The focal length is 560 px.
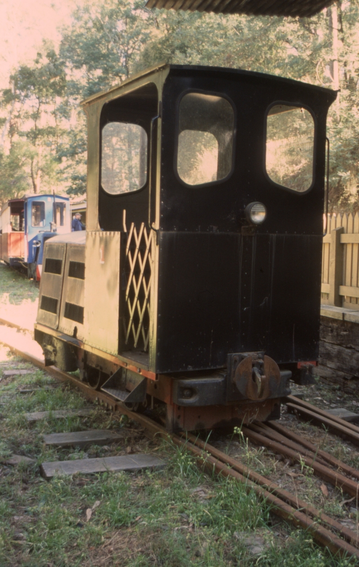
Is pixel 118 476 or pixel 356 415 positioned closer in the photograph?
pixel 118 476

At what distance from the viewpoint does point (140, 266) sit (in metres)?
4.62

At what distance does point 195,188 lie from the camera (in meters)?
4.38

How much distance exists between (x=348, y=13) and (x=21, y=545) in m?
20.0

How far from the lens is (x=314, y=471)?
13.2 ft

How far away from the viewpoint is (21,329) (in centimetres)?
1029

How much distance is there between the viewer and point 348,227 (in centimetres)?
751

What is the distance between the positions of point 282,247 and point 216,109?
1.26 metres

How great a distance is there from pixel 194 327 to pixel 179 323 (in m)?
0.14

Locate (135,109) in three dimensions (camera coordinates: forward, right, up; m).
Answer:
(5.73, -0.45, 1.78)

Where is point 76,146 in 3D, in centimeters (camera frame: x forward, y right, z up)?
(2873, -528, 704)

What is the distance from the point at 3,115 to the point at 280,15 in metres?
42.3

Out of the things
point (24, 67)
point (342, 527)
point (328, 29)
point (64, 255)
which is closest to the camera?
point (342, 527)

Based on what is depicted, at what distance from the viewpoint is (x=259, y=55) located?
64.0 ft

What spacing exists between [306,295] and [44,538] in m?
2.91

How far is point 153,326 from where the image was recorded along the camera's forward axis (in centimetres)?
429

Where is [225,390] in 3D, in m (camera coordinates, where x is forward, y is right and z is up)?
(4.47, 0.37, -0.86)

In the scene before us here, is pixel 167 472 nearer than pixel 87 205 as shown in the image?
Yes

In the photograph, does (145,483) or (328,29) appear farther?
(328,29)

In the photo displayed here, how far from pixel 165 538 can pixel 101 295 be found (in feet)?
8.17

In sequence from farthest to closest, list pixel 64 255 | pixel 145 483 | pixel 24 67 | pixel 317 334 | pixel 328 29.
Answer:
pixel 24 67 > pixel 328 29 > pixel 64 255 > pixel 317 334 > pixel 145 483

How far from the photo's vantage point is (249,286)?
182 inches

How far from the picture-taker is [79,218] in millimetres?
19062
